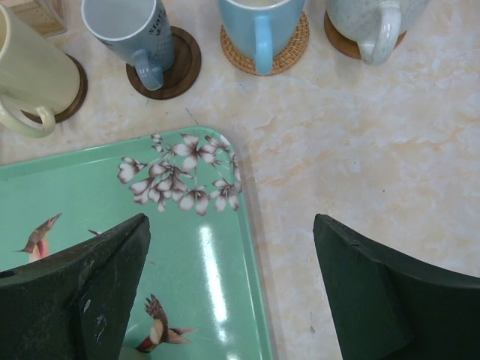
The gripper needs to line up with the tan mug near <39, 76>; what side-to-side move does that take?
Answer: About 19.4 cm to the left, I think.
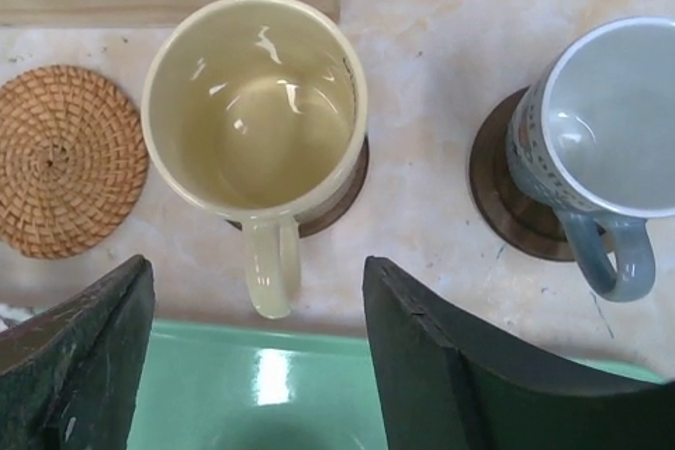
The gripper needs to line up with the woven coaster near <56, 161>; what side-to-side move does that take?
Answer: About 11.6 cm to the left, I think.
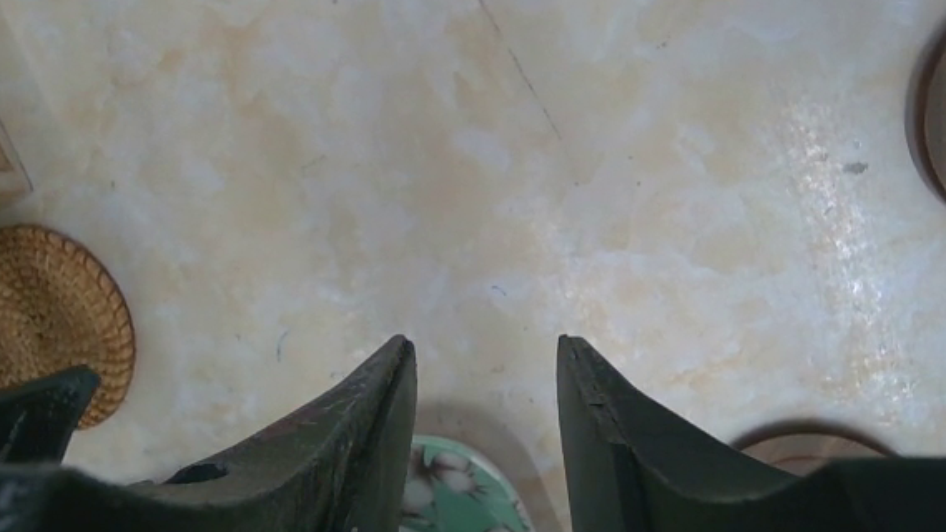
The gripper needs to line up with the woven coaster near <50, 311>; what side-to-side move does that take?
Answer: About 22.1 cm to the left, I think.
